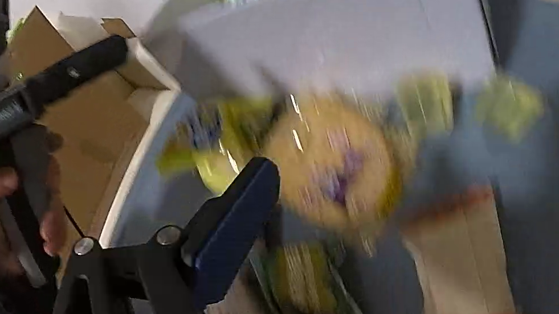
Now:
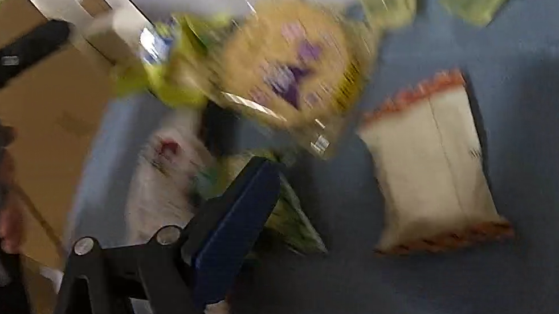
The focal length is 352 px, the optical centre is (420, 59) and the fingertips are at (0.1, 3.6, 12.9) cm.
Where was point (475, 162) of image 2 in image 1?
[500, 268]
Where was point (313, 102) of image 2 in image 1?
[359, 209]
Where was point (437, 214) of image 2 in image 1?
[468, 309]
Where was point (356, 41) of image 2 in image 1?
[398, 151]
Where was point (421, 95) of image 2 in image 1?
[456, 205]
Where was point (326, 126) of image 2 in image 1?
[371, 229]
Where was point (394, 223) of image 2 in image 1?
out of view
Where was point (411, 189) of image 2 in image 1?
[446, 287]
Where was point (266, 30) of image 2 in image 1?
[312, 134]
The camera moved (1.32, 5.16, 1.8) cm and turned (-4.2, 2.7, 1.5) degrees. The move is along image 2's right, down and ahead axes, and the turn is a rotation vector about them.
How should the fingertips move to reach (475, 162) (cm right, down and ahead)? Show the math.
In image 1: (500, 268)
Lens distortion: too large to triangulate
Depth ≈ 14.6 cm
Right of the camera ≈ 2.4 cm
Down from the camera ≈ 4.4 cm
Offset = (right, down, depth) - fingertips = (2.4, 4.4, 14.6) - (0.1, 3.6, 12.9) = (2.3, 0.8, 1.7) cm
Would the fingertips close on that exact spot? maybe
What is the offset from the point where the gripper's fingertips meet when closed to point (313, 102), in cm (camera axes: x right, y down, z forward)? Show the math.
In image 1: (359, 209)
Lens distortion: too large to triangulate
Depth ≈ 17.9 cm
Right of the camera ≈ -5.7 cm
Down from the camera ≈ 2.2 cm
Offset = (right, down, depth) - fingertips = (-5.7, 2.2, 17.9) - (0.1, 3.6, 12.9) = (-5.8, -1.4, 5.0) cm
Would the fingertips close on that exact spot? no
